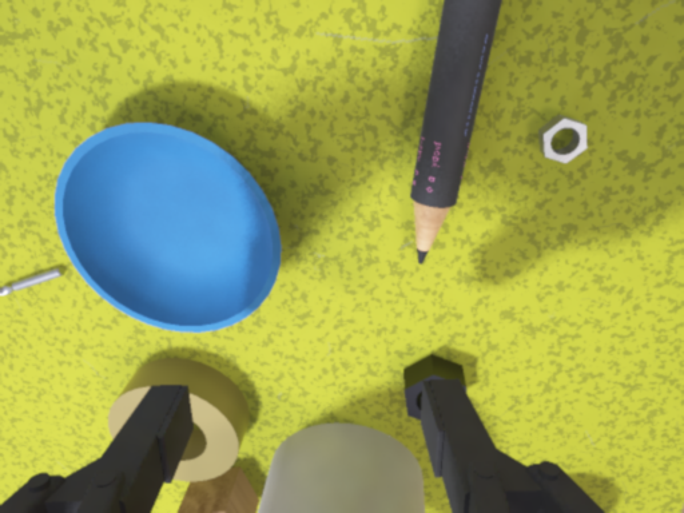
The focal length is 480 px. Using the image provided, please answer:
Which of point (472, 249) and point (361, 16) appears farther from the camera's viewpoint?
point (472, 249)

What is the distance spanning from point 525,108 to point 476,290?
0.233 ft

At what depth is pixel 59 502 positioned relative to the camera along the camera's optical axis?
0.107 m

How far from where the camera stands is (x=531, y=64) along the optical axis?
0.151 m

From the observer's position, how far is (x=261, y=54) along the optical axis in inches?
6.19

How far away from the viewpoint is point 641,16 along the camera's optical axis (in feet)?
0.465

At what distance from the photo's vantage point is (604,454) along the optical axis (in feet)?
0.741

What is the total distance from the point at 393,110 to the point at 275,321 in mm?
102

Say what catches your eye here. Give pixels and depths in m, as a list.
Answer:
- block [221, 494]: 0.242 m
- bowl [167, 227]: 0.187 m
- marker [450, 111]: 0.144 m
- nut [426, 372]: 0.200 m

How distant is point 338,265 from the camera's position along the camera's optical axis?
192mm

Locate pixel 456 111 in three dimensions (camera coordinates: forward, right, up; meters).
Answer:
(0.144, 0.034, 0.044)

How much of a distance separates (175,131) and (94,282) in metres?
0.072

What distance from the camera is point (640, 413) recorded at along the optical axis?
0.695 ft

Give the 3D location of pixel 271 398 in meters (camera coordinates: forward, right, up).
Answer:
(0.231, -0.034, -0.068)

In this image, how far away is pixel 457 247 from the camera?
0.600ft

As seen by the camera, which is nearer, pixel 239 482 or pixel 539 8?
pixel 539 8

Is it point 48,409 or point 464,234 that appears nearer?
point 464,234

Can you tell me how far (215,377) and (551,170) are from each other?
0.166 m
